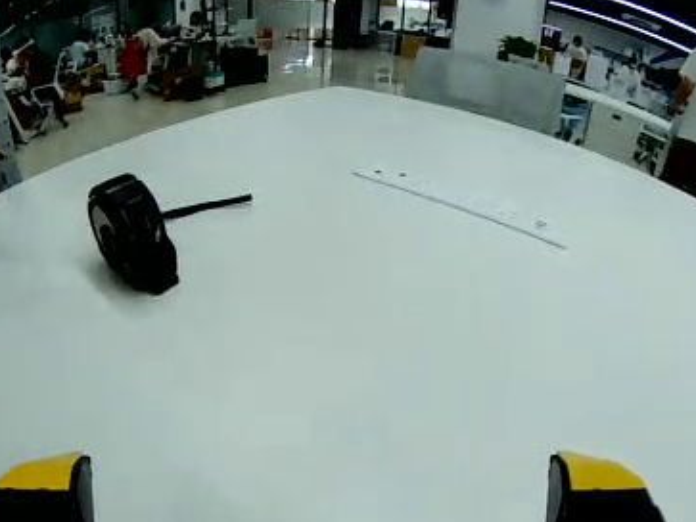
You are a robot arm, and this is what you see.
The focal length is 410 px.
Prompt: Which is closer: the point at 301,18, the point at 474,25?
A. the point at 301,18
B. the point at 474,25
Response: B

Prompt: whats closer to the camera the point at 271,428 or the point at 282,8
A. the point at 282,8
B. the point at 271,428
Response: B

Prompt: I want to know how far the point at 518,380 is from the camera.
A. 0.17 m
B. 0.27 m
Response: B

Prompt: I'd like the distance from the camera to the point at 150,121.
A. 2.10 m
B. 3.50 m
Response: B

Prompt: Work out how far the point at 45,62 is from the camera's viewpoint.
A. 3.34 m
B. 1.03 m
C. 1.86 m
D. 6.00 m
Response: A

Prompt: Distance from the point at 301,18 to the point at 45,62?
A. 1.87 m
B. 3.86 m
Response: B

